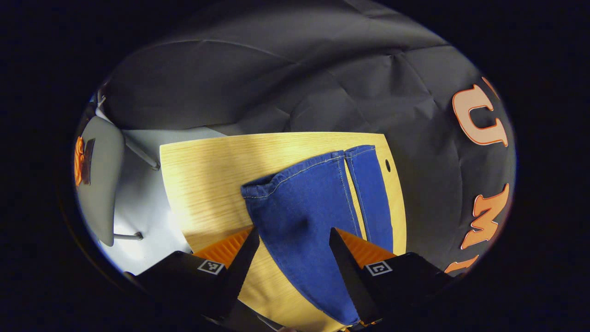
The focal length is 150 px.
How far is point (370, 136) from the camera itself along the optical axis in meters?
0.487

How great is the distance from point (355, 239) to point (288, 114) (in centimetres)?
89.3

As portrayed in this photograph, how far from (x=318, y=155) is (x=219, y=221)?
0.195 m

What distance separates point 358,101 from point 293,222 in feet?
2.492

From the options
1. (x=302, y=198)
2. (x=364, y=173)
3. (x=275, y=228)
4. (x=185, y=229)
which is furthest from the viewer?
(x=364, y=173)

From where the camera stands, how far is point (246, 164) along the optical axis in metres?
0.172

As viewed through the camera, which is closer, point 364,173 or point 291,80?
point 364,173

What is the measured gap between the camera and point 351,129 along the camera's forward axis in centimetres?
78.3

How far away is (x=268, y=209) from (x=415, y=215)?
86.0 centimetres

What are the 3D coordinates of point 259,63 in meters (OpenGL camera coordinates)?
(-0.123, 0.425, -0.381)

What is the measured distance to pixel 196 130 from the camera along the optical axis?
80.1cm

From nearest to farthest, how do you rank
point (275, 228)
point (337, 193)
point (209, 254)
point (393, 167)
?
point (209, 254)
point (275, 228)
point (337, 193)
point (393, 167)

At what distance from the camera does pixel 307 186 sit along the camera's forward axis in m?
0.217

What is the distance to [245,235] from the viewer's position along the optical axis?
0.400 feet

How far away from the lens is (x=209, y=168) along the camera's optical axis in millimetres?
142

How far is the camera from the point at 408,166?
602mm

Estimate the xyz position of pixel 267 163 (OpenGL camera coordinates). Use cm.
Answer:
(-3.6, 1.0, -19.0)

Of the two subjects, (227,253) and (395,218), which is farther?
(395,218)

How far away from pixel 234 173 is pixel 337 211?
0.187 m

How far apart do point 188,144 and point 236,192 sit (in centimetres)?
8.4

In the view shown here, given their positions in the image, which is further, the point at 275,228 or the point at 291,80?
the point at 291,80

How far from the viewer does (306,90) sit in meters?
0.676

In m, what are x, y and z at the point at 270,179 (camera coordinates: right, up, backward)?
(-0.030, -0.013, -0.184)
